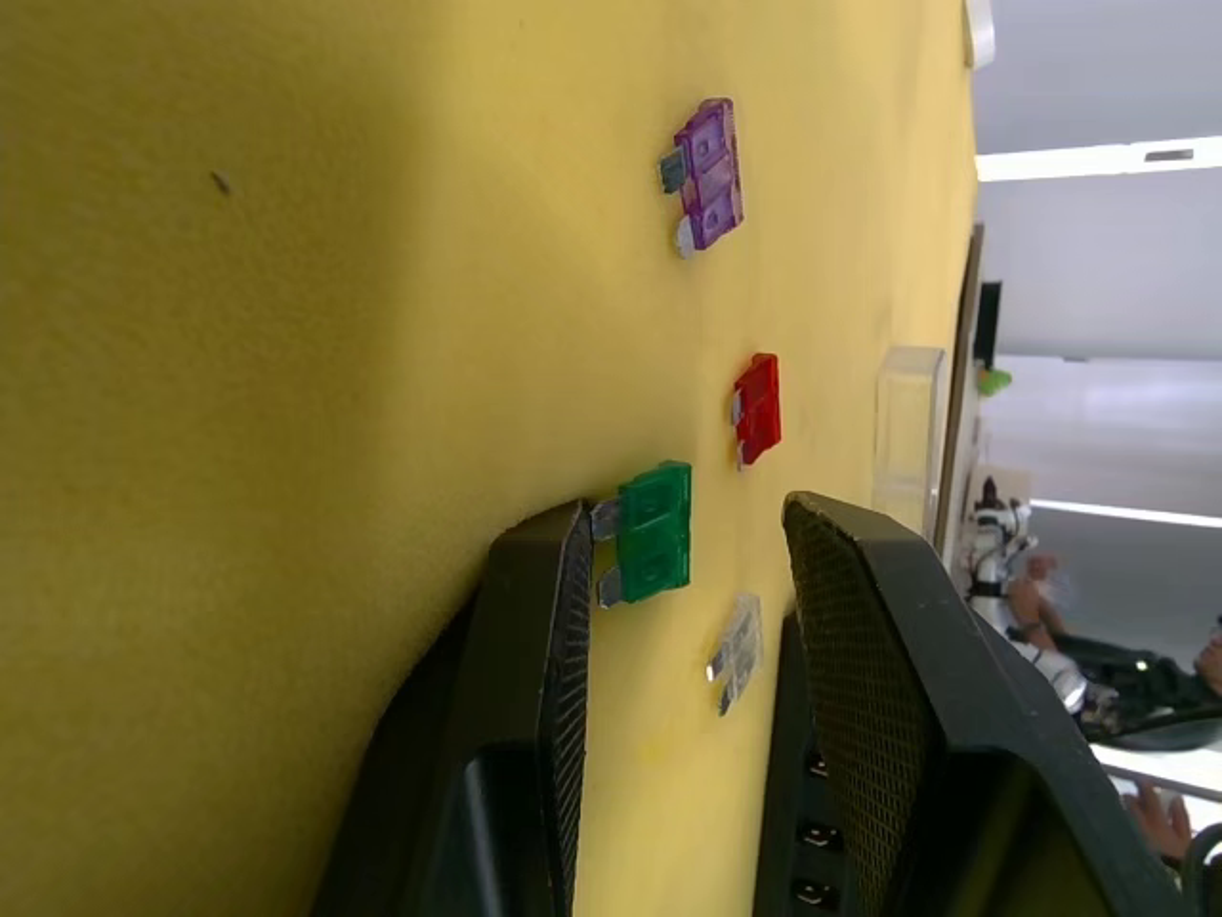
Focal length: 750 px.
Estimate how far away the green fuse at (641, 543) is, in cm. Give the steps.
Actual span ≈ 1.8 cm
Opposite edges: (641, 474), (641, 598)
Span in pixels = 598 − 474 = 124 px
Distance from the camera = focal length × actual span / span in pixels = 750 × 1.8 / 124 = 10.9 cm
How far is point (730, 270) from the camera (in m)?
0.134
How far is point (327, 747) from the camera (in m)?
0.067
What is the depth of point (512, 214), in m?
0.082
